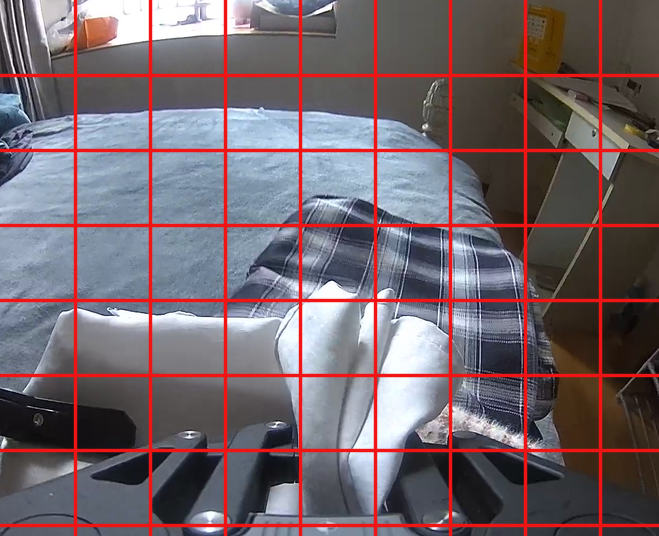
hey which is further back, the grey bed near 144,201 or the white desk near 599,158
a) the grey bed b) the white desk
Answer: b
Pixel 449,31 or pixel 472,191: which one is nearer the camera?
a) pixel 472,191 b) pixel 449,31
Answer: a
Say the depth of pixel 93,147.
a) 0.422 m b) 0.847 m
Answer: b
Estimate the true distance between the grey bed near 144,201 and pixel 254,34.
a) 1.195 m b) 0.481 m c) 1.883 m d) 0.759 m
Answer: a
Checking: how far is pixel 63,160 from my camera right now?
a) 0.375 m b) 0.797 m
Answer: b
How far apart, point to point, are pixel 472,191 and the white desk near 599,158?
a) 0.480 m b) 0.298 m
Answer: a
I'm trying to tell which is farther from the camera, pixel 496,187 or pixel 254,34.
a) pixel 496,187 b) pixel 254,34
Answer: a
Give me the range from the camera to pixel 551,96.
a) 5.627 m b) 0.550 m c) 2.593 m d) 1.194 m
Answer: d
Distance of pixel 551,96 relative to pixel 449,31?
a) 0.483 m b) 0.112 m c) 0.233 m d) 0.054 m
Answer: a
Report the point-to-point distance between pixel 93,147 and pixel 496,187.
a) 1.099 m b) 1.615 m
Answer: b
